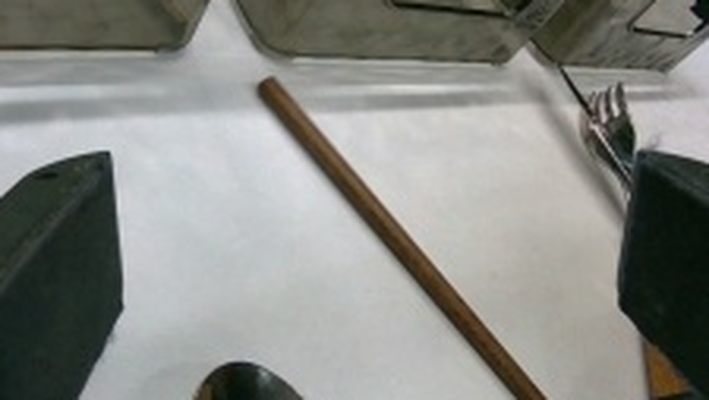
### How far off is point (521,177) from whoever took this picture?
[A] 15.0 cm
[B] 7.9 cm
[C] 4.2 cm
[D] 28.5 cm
[D] 28.5 cm

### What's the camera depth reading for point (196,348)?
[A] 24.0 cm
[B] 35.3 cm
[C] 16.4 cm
[C] 16.4 cm

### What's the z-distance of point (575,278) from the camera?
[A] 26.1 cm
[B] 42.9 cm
[A] 26.1 cm

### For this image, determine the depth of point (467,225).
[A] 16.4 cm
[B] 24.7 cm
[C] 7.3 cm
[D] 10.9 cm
[B] 24.7 cm

